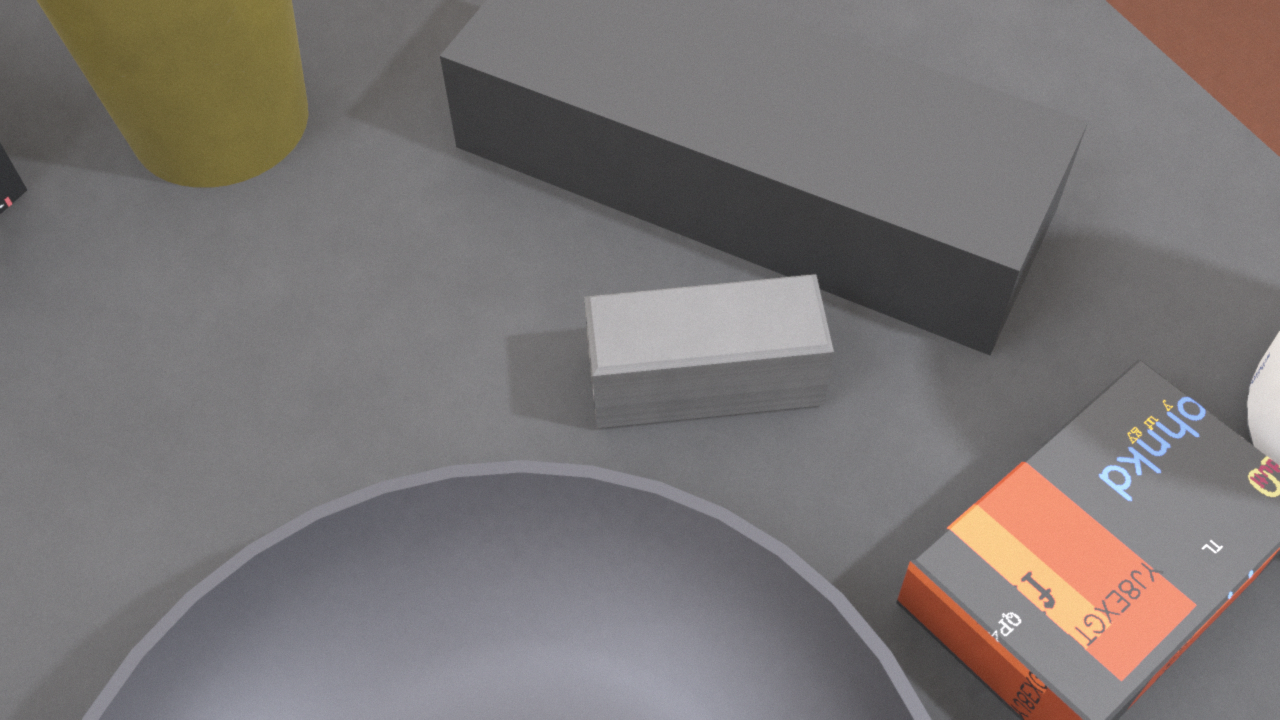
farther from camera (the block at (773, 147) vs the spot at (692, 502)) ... The block at (773, 147)
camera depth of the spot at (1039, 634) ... 286 mm
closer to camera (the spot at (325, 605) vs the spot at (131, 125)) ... The spot at (325, 605)
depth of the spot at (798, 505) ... 330 mm
